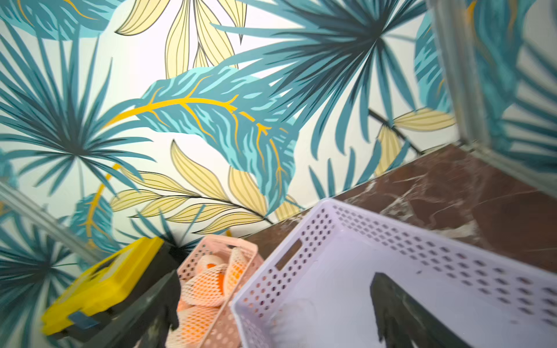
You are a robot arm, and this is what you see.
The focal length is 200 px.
i need the depth for point (327, 326)
No need to be exact. Reply in plain English. -> The depth is 30cm.
i need the depth for point (391, 277)
No need to be exact. Reply in plain English. -> The depth is 30cm.
i need the depth for point (358, 336)
No need to be exact. Reply in plain English. -> The depth is 27cm.
i need the depth for point (473, 306)
No need to be exact. Reply in plain English. -> The depth is 23cm.
i need the depth for point (349, 104)
No need to be exact. Reply in plain English. -> The depth is 45cm.
i need the depth for point (231, 331)
No need to be exact. Reply in plain English. -> The depth is 35cm.
please estimate depth for point (367, 335)
No need to be exact. Reply in plain English. -> The depth is 26cm.
What's the distance between point (358, 336) and point (473, 306)? No need to be exact. Reply in plain English. -> 14cm
